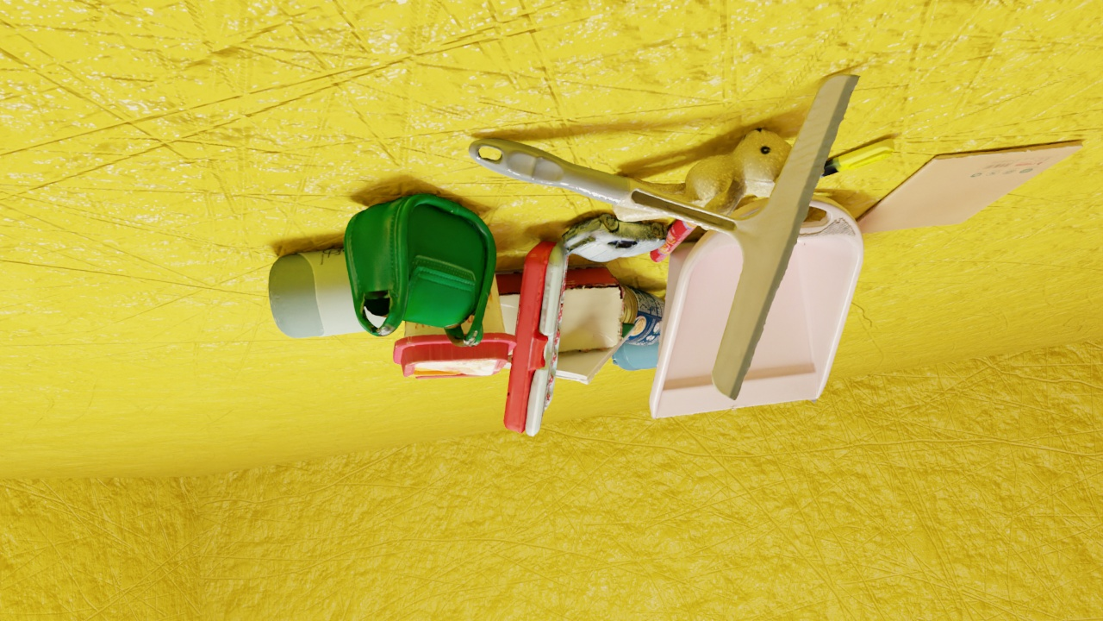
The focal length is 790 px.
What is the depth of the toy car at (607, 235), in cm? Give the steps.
Opposite edges: (562, 246), (665, 225)
Physical size ~ 10.6 cm
Size in pixels = sqrt((665 - 562)**2 + (246 - 225)**2) = 105 px
Distance = focal length * physical size / size in pixels = 790 * 10.6 / 105 = 79.8 cm
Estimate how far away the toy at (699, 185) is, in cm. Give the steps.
Opposite edges: (620, 219), (790, 144)
Physical size ~ 15.1 cm
Size in pixels = sqrt((790 - 620)**2 + (219 - 144)**2) = 186 px
Distance = focal length * physical size / size in pixels = 790 * 15.1 / 186 = 64.1 cm
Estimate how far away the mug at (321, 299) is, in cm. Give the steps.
Opposite edges: (268, 293), (352, 293)
Physical size ~ 8.1 cm
Size in pixels = 352 - 268 = 84 px
Distance = focal length * physical size / size in pixels = 790 * 8.1 / 84 = 76.2 cm
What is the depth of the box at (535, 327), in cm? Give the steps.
Opposite edges: (548, 242), (524, 432)
Physical size ~ 20.1 cm
Size in pixels = sqrt((548 - 524)**2 + (432 - 242)**2) = 192 px
Distance = focal length * physical size / size in pixels = 790 * 20.1 / 192 = 82.7 cm
